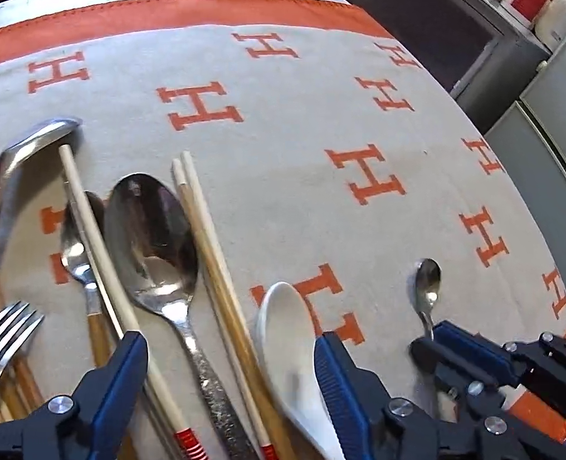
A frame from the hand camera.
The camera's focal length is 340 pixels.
From where the camera stands, is the surface at [351, 99] or the surface at [194, 241] closer? Answer in a sentence.
Answer:
It's the surface at [194, 241].
From where the camera stands, is the surface at [142, 217] or the surface at [279, 30] closer? Answer in a sentence.
Answer:
It's the surface at [142, 217].
From where the camera stands, is the surface at [74, 380] or the surface at [320, 327] closer? Answer in a sentence.
Answer:
It's the surface at [74, 380].
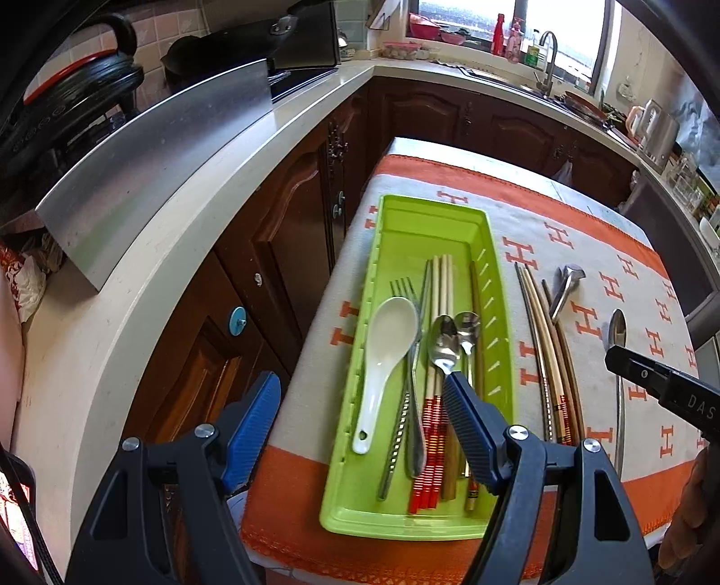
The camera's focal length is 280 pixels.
From where the camera stands, is the surface at [323, 296] or the surface at [157, 246] closer? Answer in a sentence.
Answer:
It's the surface at [157, 246].
From where the camera stands, is the surface at [416, 295] or the surface at [473, 486] closer? Answer in a sentence.
Answer:
It's the surface at [473, 486].
From where the camera stands, is the surface at [350, 216] or the surface at [202, 437] closer? Answer in a sentence.
Answer:
It's the surface at [202, 437].
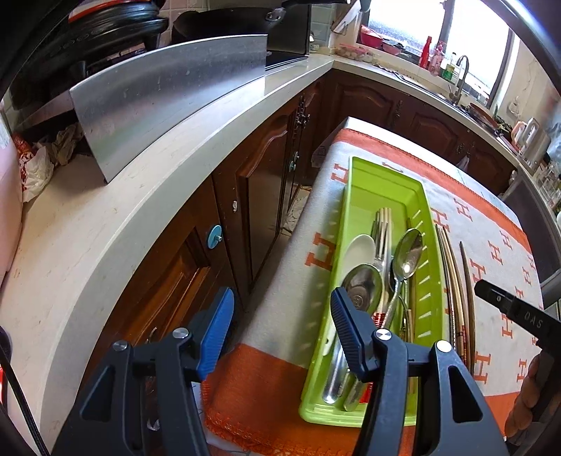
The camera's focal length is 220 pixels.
From where the camera stands, is the surface at [288, 376] or the surface at [279, 160] closer? Answer in a sentence.
Answer:
It's the surface at [288, 376].
From where the camera stands, is the surface at [308, 173] or the surface at [353, 86] closer? Answer in a sentence.
Answer:
It's the surface at [353, 86].
